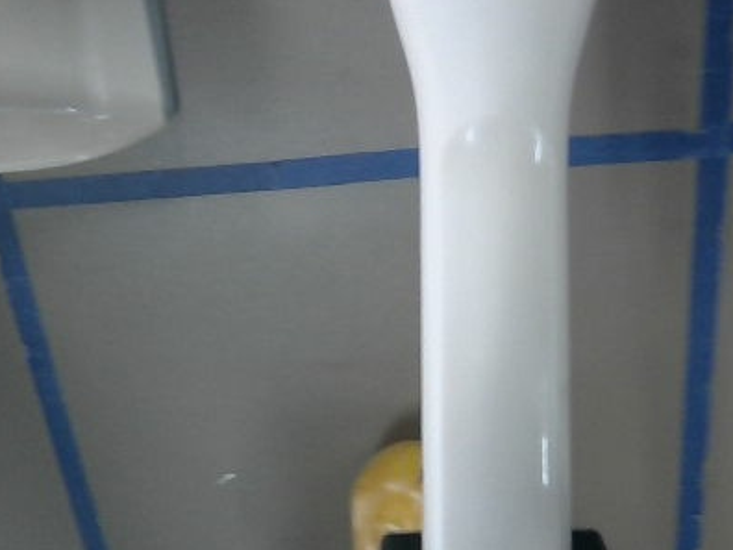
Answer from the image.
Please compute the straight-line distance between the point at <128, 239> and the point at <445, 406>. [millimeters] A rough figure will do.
about 202 mm
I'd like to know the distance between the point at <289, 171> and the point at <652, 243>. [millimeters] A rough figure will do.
about 129 mm
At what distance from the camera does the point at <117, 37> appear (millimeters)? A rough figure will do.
about 280 mm
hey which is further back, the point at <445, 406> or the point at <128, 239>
the point at <128, 239>
